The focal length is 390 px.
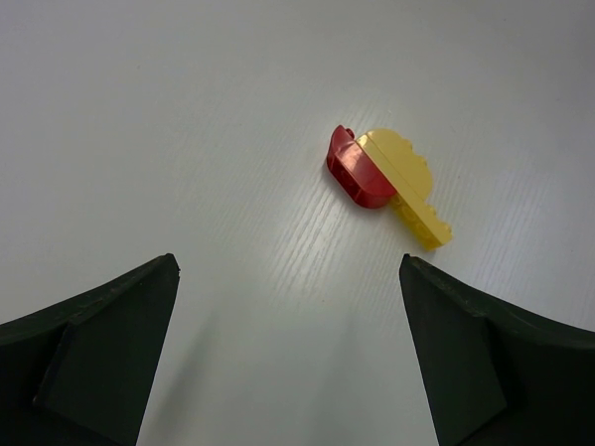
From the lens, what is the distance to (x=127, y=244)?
28.4 centimetres

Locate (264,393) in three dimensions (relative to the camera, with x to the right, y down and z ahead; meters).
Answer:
(-0.022, 0.115, 0.262)

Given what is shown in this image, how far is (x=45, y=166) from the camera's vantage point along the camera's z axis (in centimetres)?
29.7

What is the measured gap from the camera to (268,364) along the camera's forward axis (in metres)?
0.267

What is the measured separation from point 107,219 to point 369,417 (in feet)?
0.761

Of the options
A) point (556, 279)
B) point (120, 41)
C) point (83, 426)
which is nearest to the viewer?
point (83, 426)

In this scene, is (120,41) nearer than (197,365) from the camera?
No

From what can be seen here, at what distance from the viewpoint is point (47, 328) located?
82 millimetres

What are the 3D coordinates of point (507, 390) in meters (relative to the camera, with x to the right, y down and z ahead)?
(0.040, 0.032, 0.072)

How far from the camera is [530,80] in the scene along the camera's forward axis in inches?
12.70

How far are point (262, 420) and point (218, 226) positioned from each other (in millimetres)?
136

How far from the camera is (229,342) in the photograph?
0.885ft

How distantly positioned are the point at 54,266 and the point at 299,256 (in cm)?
17.6

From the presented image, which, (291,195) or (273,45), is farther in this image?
(273,45)

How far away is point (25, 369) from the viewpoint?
0.234ft

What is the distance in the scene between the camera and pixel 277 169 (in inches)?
11.80

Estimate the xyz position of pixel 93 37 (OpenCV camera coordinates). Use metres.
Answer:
(-0.170, -0.155, 0.324)

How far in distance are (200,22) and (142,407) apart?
1.020 feet

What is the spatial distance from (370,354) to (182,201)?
0.175 m

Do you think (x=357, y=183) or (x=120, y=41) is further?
(x=120, y=41)

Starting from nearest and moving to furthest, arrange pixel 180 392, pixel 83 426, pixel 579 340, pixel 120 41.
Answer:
pixel 579 340
pixel 83 426
pixel 180 392
pixel 120 41

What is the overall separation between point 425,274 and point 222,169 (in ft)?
0.693

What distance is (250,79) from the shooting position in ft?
1.042
